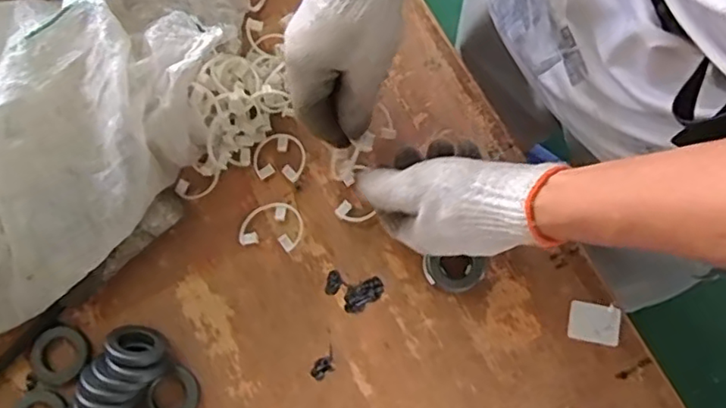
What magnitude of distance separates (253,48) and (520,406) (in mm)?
369

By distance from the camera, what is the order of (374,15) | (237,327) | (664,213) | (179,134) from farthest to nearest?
(237,327)
(179,134)
(374,15)
(664,213)

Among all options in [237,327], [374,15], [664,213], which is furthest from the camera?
[237,327]

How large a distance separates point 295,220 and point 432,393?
176 mm

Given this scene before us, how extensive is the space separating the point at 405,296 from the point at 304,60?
0.668ft

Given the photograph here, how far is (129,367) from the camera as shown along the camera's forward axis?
0.438m

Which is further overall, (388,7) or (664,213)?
(388,7)

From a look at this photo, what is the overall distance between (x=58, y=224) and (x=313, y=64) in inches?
8.87

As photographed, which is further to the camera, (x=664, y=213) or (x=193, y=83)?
(x=193, y=83)

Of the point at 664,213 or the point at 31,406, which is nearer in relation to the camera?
the point at 664,213

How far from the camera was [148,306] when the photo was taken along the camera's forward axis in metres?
0.479

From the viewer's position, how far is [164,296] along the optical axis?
0.481 meters

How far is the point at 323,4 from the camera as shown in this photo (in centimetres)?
39.2

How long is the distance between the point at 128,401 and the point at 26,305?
10.8 cm

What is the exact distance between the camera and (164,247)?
1.614 ft

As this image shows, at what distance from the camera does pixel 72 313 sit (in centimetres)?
47.4

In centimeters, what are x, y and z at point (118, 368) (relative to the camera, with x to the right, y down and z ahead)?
(-18.0, 12.1, 43.7)

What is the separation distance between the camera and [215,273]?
0.487 meters

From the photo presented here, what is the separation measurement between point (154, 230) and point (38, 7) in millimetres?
194

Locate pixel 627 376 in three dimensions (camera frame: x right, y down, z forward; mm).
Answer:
(208, 136, 469)

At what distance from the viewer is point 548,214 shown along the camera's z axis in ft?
1.121

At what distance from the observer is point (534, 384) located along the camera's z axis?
46.8 centimetres

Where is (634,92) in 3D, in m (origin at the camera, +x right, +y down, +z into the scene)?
(0.175, -0.072, 0.385)
